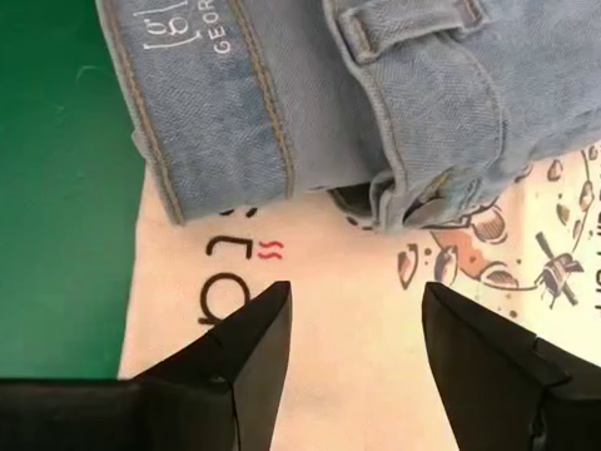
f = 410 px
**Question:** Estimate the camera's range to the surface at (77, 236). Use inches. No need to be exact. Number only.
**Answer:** 6

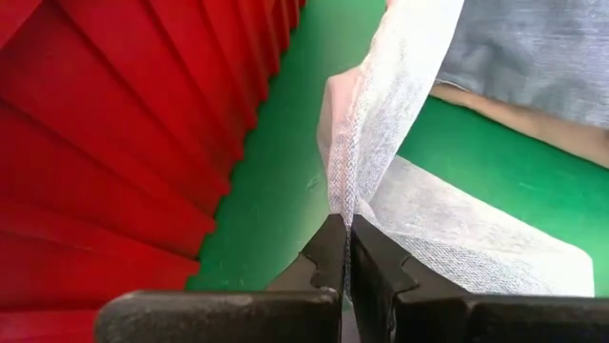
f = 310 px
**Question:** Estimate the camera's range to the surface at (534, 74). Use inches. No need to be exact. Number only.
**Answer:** 8

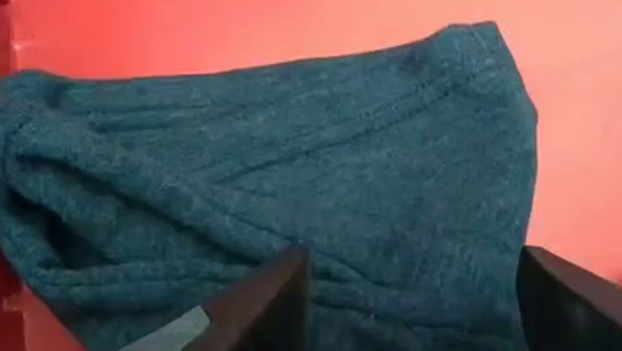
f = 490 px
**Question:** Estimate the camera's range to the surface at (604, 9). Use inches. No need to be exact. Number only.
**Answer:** 7

